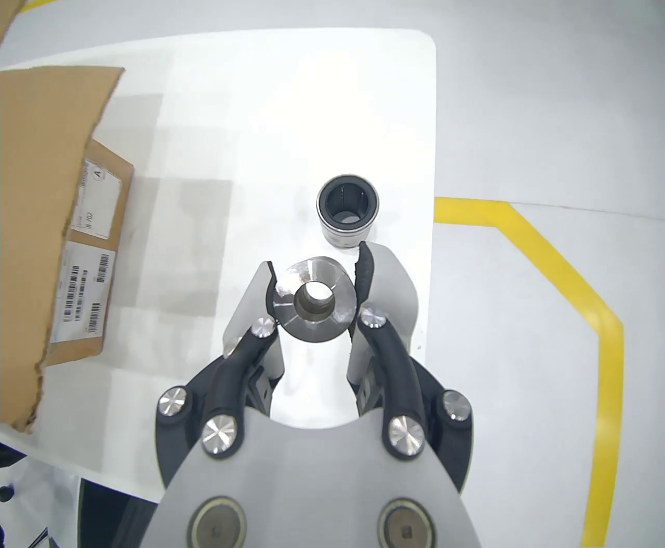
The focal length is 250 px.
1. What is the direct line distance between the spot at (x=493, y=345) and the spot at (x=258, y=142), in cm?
Around 93.4 cm.
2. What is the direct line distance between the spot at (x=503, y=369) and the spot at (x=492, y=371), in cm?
Around 3.8 cm.
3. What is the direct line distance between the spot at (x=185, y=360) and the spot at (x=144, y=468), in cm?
Around 13.2 cm.
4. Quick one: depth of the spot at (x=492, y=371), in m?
Around 0.785 m.
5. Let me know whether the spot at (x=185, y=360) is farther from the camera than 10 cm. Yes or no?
Yes.
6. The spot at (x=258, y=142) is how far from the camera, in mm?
Around 293 mm.
